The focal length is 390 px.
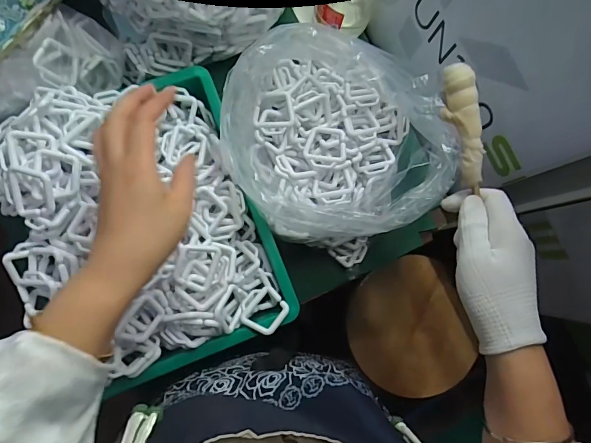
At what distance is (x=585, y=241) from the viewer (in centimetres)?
50.0

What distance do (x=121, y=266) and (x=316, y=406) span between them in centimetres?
17.2

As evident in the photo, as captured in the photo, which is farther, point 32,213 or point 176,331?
point 176,331

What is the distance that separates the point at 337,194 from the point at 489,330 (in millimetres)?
255

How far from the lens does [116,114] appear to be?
0.314 metres

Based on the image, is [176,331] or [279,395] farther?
[176,331]

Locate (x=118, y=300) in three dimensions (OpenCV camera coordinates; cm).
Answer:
(-12.9, 5.7, 28.6)

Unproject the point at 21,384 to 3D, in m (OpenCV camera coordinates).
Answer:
(-0.171, 0.102, 0.246)

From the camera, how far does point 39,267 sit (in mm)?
427

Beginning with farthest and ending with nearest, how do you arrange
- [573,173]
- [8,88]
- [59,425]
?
[8,88], [573,173], [59,425]

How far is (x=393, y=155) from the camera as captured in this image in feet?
1.719

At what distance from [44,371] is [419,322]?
28.24 inches

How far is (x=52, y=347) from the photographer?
25.9 centimetres

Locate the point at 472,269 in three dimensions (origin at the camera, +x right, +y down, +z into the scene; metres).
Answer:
(0.140, 0.037, 0.310)

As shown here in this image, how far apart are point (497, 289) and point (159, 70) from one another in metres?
0.492

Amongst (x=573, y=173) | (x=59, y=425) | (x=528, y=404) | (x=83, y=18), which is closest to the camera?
(x=59, y=425)

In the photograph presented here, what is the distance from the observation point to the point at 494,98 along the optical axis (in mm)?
435

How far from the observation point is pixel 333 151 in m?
0.518

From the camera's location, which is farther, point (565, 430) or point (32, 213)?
point (32, 213)

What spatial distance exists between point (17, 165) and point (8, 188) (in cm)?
2.6

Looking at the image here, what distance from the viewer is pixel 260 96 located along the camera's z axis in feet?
1.589

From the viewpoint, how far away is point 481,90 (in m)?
0.444

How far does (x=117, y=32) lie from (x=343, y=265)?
44.4cm
